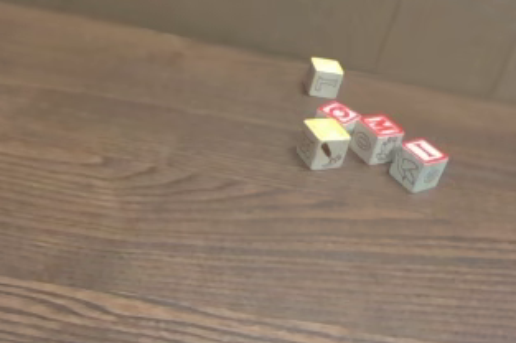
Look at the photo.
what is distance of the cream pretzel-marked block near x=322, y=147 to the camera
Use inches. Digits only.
16.6
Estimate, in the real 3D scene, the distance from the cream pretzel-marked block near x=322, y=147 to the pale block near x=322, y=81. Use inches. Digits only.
5.0
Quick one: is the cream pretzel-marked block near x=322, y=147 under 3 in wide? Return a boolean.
true
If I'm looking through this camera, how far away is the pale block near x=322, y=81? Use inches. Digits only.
20.9
